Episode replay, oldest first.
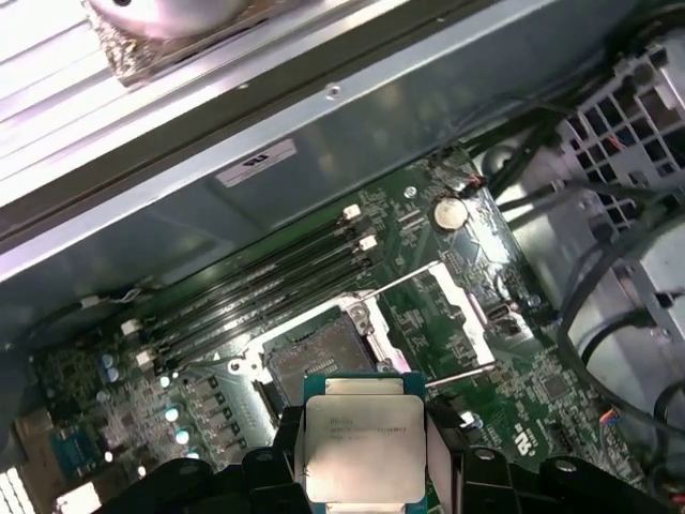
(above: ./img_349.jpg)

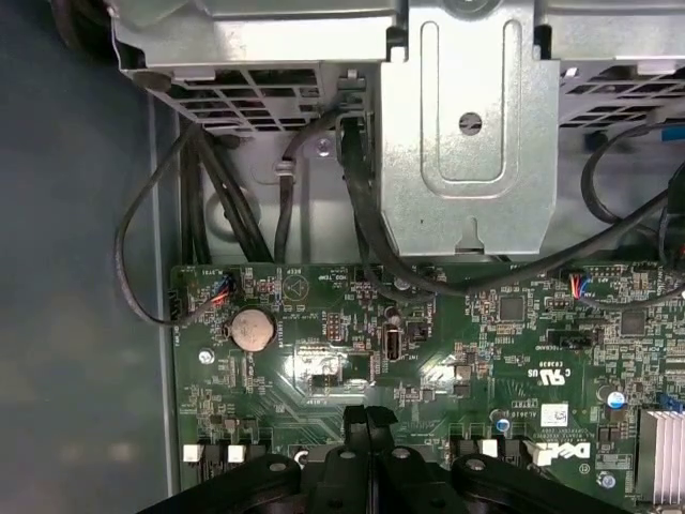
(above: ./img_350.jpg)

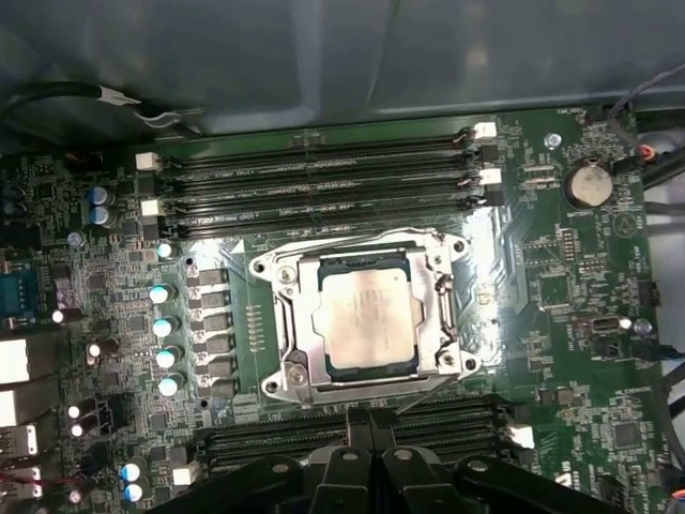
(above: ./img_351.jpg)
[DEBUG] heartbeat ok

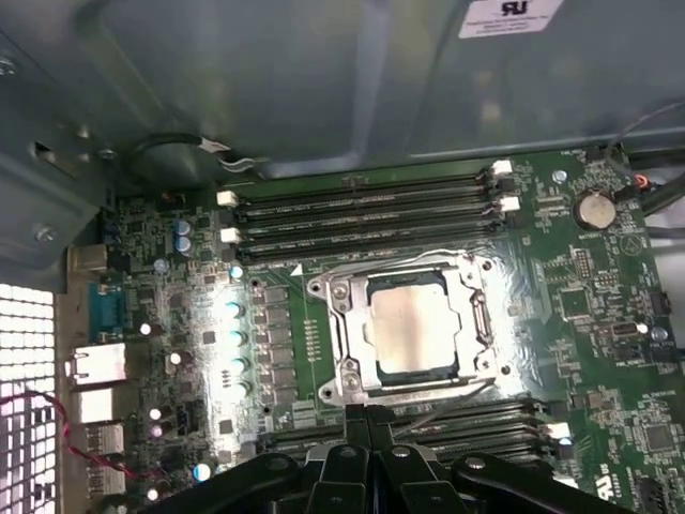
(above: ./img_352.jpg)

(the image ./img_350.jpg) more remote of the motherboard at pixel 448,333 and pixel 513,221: motherboard at pixel 448,333
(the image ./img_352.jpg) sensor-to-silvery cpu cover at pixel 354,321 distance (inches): 9
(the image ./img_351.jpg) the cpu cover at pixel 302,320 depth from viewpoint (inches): 8
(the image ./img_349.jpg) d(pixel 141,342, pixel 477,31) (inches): 9
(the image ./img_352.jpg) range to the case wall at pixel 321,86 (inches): 6
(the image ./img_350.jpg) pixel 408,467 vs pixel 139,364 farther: pixel 139,364
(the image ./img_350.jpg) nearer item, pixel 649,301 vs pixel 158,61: pixel 158,61
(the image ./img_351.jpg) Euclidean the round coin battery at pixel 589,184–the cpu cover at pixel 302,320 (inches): 6
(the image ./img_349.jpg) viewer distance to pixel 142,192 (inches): 5
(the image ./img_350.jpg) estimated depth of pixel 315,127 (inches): 7
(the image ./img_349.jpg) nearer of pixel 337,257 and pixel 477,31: pixel 477,31
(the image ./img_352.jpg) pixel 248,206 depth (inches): 9
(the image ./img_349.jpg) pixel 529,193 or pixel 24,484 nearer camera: pixel 24,484
